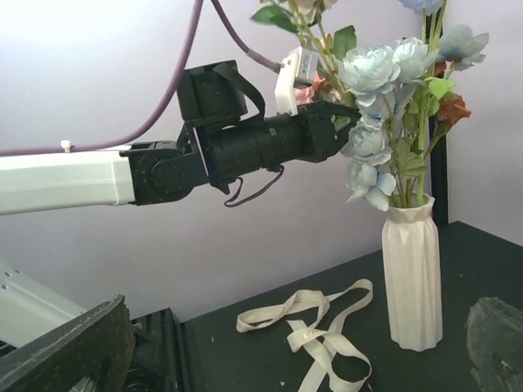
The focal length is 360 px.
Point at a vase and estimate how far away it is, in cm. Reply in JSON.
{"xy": [409, 230], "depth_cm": 49.3}
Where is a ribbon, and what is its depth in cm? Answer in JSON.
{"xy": [304, 337], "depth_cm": 58.2}
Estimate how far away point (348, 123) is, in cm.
43.5
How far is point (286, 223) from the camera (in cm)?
82.9
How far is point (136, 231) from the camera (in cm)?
71.6
